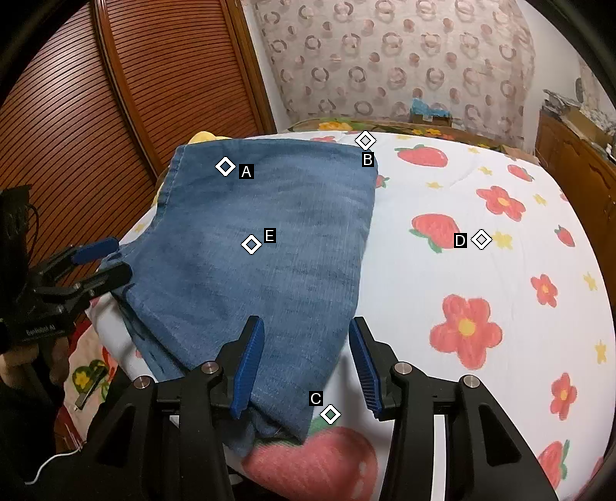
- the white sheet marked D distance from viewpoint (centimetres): 17
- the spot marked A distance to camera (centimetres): 24
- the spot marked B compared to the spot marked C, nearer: spot marked C
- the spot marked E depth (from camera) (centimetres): 19
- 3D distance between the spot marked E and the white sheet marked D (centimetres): 20
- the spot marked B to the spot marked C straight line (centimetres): 36
